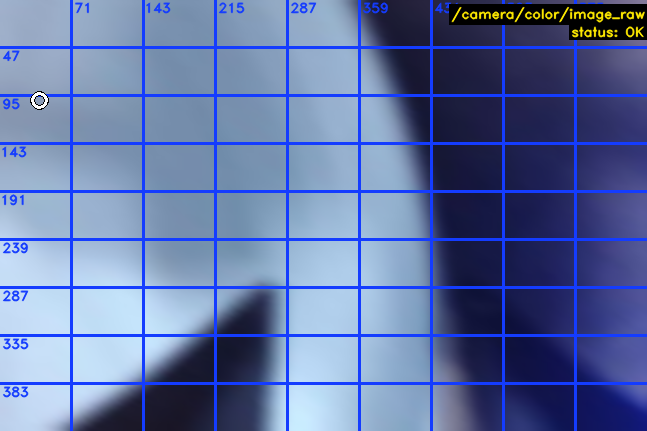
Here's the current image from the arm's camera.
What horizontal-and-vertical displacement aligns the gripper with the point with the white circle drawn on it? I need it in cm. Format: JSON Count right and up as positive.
{"right_cm": -5.7, "up_cm": 2.7}
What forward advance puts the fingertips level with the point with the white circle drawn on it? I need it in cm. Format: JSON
{"result_cm": 2.4}
